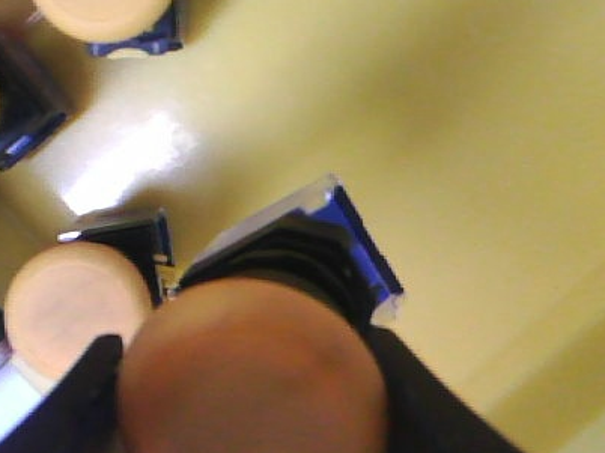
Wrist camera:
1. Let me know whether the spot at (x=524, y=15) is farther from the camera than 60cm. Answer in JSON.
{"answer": false}
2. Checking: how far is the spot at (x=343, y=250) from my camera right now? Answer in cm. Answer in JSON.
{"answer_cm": 13.9}
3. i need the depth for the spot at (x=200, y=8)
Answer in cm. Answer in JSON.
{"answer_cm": 25.5}
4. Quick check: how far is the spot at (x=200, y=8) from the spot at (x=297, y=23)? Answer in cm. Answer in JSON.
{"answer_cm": 3.4}
